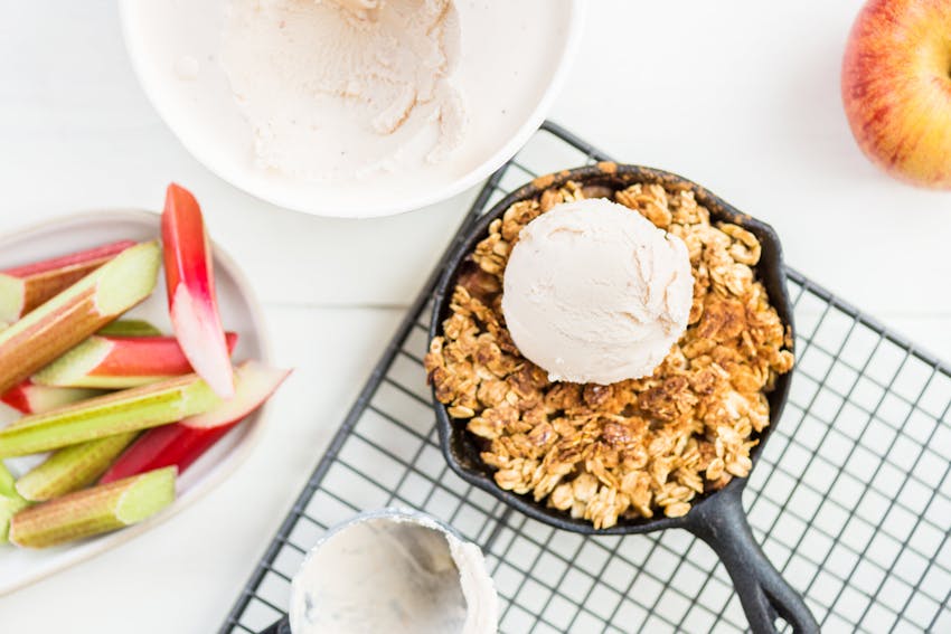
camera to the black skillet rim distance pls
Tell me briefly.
Close to 60.4 cm.
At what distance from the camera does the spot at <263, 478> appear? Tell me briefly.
The depth is 65.6 cm.
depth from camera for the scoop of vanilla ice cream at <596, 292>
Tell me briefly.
57.6 cm.
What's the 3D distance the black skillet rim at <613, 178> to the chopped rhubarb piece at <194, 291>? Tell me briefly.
Just about 15.2 cm.
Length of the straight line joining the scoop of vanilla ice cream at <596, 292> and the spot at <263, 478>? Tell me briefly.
About 15.7 cm.
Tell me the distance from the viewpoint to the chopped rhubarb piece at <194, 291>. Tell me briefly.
Its depth is about 62.5 cm.
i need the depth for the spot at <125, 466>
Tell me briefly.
Maybe 64.8 cm.
